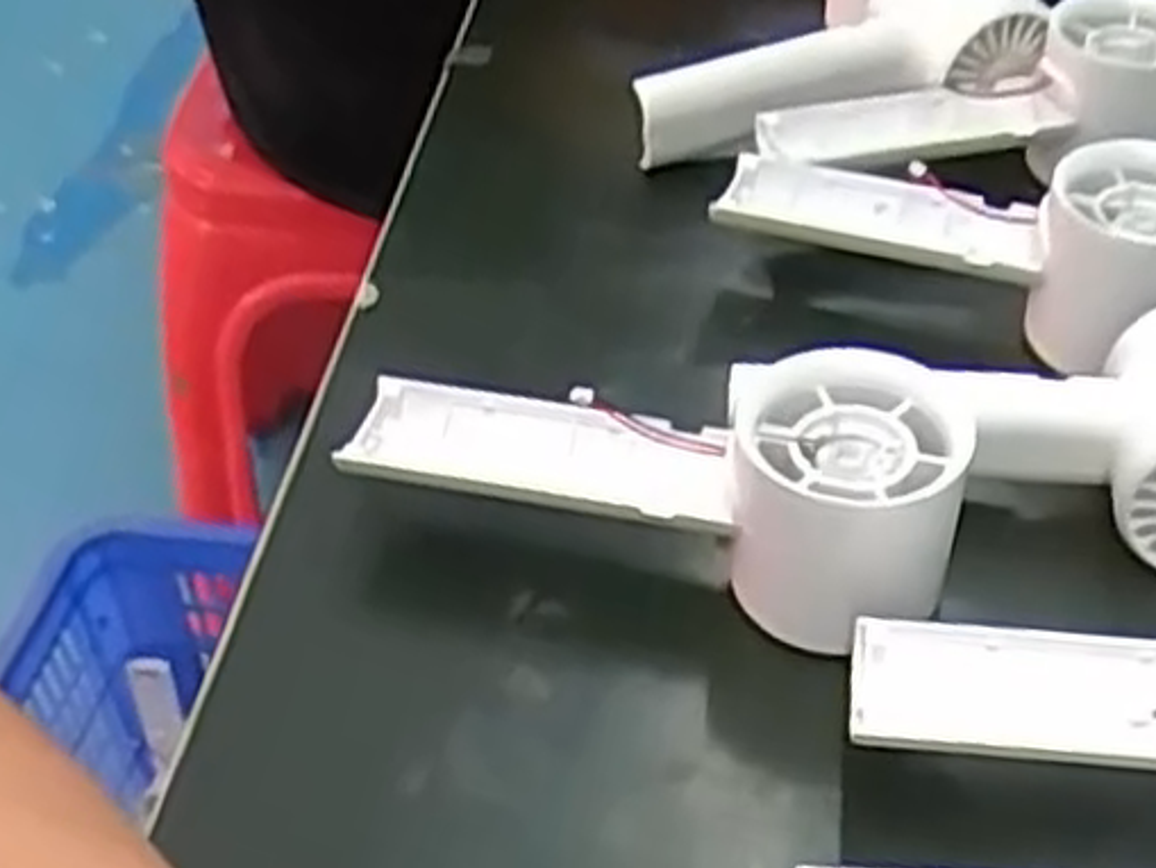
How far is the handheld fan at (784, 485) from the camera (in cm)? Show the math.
Edge pixels: (376, 381), (939, 602)
True span ≈ 15.9 cm
Apparent span = √((939 − 376)² + (602 − 381)²) = 605 px
Focal length ≈ 1480 px
Depth = focal length × true span ÷ apparent span = 1480 × 15.9 ÷ 605 = 38.9 cm
